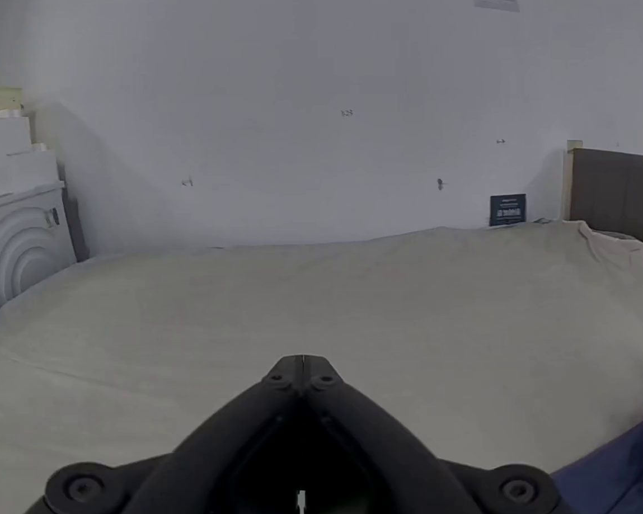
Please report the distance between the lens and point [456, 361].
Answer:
~481 millimeters
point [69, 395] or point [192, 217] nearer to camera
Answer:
point [69, 395]
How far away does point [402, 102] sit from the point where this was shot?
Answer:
~1035 millimeters
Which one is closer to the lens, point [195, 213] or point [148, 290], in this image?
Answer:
point [148, 290]
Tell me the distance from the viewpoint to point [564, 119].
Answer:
~1012 millimeters
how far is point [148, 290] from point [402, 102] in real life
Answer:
~1045 millimeters
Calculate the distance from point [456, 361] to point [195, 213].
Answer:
~1080 millimeters
